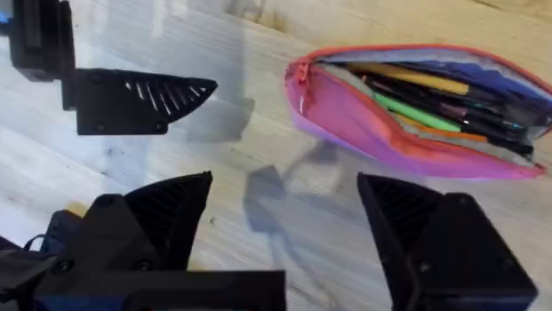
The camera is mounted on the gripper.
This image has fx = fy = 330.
What's the camera's distance to the bag near (x=393, y=129)? Answer: 10.2 in
Work out how far pixel (x=118, y=303) is from the bag near (x=393, y=129). Answer: 8.7 in
Is pixel (x=443, y=201) at less than 2 in from the camera? Answer: no
How far into the scene is pixel (x=526, y=134), counting from the camera? Answer: 10.4 in
depth of pixel (x=119, y=172) Answer: 15.3 in
